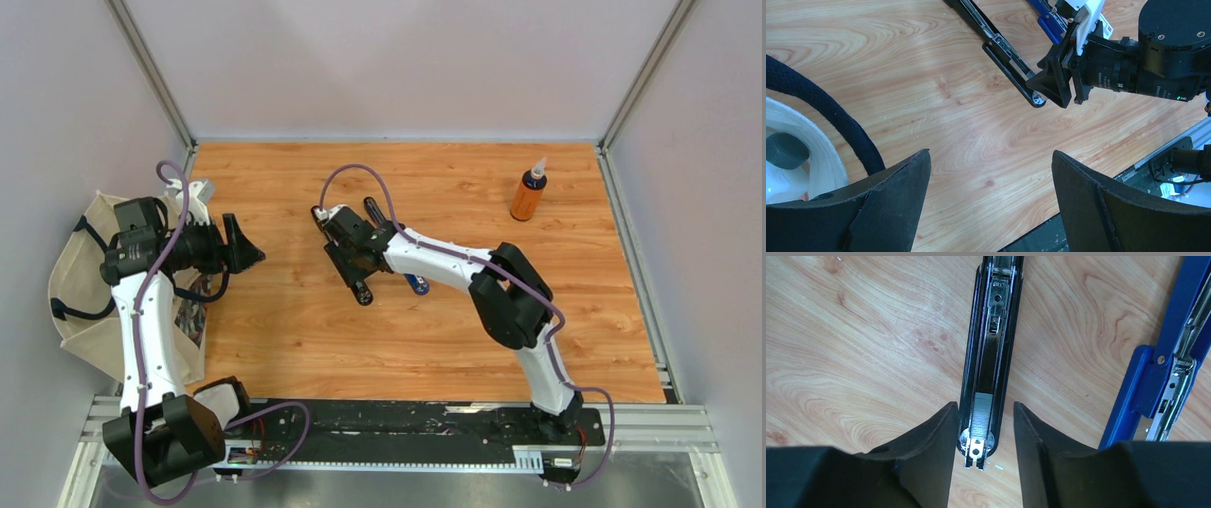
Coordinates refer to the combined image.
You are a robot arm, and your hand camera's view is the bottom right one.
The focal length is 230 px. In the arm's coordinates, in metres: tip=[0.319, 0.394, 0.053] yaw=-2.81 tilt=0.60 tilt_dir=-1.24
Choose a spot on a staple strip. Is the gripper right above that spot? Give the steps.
Staple strip: at (981, 406)
Where the gripper would land: (977, 405)
Gap right in the image ≈ 0.003 m
Gap up in the image ≈ 0.000 m
Image right, in the arm's axes = (cos(yaw), sin(yaw)) = (cos(-2.81), sin(-2.81)) = (-0.946, -0.326)
Image up, in the arm's axes = (-sin(yaw), cos(yaw)) = (0.326, -0.946)
Move = gap right × image right + gap up × image up = 0.003 × (-0.946, -0.326) + 0.000 × (0.326, -0.946) = (-0.003, -0.001) m
Goal = tip + move = (0.319, 0.394) + (-0.003, -0.001) = (0.316, 0.393) m
Distance to move = √((-0.003)² + (-0.001)²) = 0.003 m
Lined up (within 0.02 m)? 0.003 < 0.02, so yes
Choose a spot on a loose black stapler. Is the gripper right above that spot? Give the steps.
Loose black stapler: at (991, 319)
Where the gripper would land: (977, 405)
Gap right in the image ≈ 0.010 m
Gap up in the image ≈ 0.057 m
Image right, in the arm's axes = (cos(yaw), sin(yaw)) = (cos(-2.81), sin(-2.81)) = (-0.946, -0.326)
Image up, in the arm's axes = (-sin(yaw), cos(yaw)) = (0.326, -0.946)
Move = gap right × image right + gap up × image up = 0.010 × (-0.946, -0.326) + 0.057 × (0.326, -0.946) = (0.009, -0.057) m
Goal = tip + move = (0.319, 0.394) + (0.009, -0.057) = (0.328, 0.337) m
Distance to move = √(0.009² + (-0.057)²) = 0.058 m
Lined up (within 0.02 m)? 0.058 ≥ 0.02, so no
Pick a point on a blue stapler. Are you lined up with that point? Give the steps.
Blue stapler: at (1152, 377)
Where the gripper would land: (977, 405)
Gap right in the image ≈ 0.124 m
Gap up in the image ≈ 0.016 m
Image right, in the arm's axes = (cos(yaw), sin(yaw)) = (cos(-2.81), sin(-2.81)) = (-0.946, -0.326)
Image up, in the arm's axes = (-sin(yaw), cos(yaw)) = (0.326, -0.946)
Move = gap right × image right + gap up × image up = 0.124 × (-0.946, -0.326) + 0.016 × (0.326, -0.946) = (-0.112, -0.056) m
Goal = tip + move = (0.319, 0.394) + (-0.112, -0.056) = (0.207, 0.338) m
Distance to move = √((-0.112)² + (-0.056)²) = 0.125 m
Lined up (within 0.02 m)? 0.125 ≥ 0.02, so no
